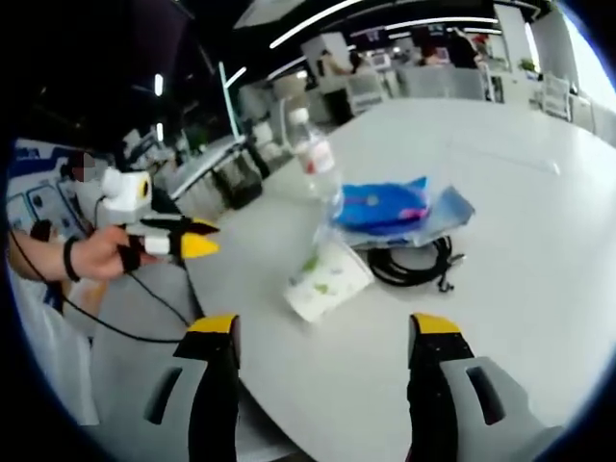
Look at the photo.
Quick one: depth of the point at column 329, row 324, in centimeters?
20 cm.
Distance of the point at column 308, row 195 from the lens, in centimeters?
42 cm.
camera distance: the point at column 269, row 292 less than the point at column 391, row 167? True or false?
True.
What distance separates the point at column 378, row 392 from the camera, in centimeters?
13 cm.
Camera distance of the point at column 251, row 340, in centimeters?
22 cm.
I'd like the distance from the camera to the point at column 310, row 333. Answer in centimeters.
20 cm.
